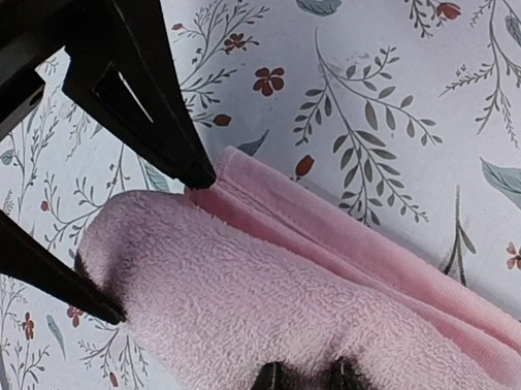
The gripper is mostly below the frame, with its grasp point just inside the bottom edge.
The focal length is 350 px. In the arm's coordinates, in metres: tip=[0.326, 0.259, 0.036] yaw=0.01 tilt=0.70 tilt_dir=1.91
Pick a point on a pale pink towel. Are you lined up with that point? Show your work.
Pale pink towel: pixel (257, 199)
Going straight down, the gripper lands at: (306, 376)
Offset right in the image ≈ -0.029 m
Offset up in the image ≈ 0.061 m
Image right, in the arm's axes = (cos(yaw), sin(yaw)) = (cos(0.01), sin(0.01)) = (1.000, 0.010)
Image up, in the arm's axes = (-sin(yaw), cos(yaw)) = (-0.010, 1.000)
Move = offset right × image right + offset up × image up = -0.029 × (1.000, 0.010) + 0.061 × (-0.010, 1.000) = (-0.030, 0.061) m
Target = tip + move = (0.326, 0.259) + (-0.030, 0.061) = (0.296, 0.320) m
Length of the move = √((-0.030)² + 0.061²) = 0.068 m
Lined up (within 0.02 m)? 0.068 ≥ 0.02, so no
